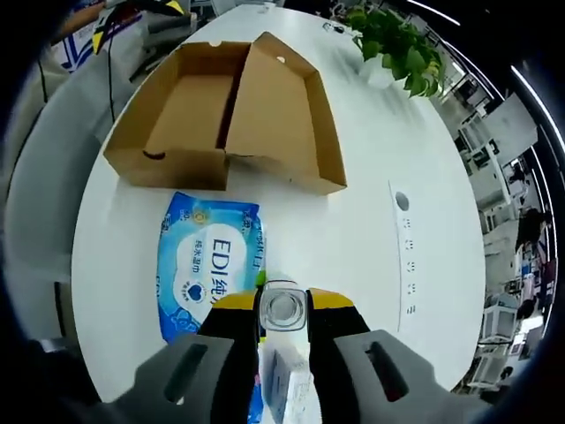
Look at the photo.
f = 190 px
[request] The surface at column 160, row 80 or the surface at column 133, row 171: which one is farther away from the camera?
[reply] surface at column 160, row 80
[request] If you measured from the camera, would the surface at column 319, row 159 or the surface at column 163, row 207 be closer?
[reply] surface at column 163, row 207
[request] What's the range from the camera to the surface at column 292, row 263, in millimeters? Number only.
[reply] 232
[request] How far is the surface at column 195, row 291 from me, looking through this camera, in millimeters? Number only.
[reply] 155
